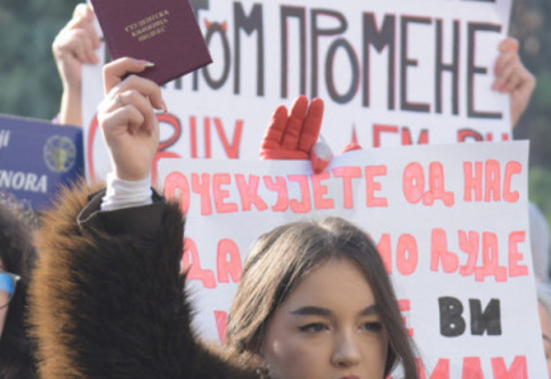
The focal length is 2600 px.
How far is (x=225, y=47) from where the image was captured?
25.9 ft

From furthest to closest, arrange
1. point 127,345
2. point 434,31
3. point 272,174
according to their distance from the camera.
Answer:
1. point 434,31
2. point 272,174
3. point 127,345

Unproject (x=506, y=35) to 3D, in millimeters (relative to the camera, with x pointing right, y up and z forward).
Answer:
(717, 479, 8068)

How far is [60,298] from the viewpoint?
4.67 metres

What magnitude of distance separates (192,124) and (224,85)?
0.21m

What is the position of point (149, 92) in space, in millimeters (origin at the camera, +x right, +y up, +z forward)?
(-236, 182, 4879)

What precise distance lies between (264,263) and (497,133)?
2595 mm

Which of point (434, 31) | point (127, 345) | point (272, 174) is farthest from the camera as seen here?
point (434, 31)

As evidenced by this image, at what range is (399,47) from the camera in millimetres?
7978

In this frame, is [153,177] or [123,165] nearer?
[123,165]

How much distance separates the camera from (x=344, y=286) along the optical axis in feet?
17.0

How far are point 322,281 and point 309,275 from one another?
29mm

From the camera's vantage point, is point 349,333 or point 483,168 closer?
point 349,333

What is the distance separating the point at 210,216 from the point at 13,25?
18.7 metres

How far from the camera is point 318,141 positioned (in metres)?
6.68

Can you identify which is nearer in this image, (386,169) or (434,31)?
(386,169)

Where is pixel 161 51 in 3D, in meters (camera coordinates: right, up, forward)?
(-0.22, 0.27, 5.01)

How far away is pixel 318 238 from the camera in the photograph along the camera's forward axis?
17.4 feet

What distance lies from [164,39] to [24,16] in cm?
2090

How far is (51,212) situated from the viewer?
4.88m

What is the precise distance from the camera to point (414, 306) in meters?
6.73

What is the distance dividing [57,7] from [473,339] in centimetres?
1869

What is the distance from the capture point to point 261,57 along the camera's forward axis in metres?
7.88
